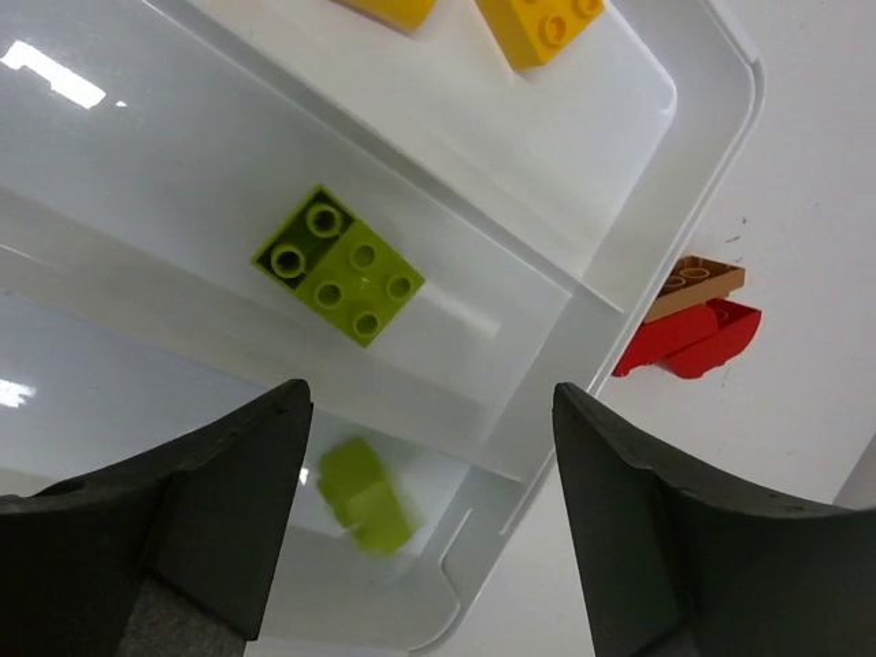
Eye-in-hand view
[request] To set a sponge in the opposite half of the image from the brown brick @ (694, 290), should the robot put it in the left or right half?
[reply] left
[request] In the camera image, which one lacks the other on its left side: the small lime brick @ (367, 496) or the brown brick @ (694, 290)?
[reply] the small lime brick
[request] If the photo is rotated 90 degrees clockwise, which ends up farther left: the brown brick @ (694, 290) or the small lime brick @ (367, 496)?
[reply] the small lime brick
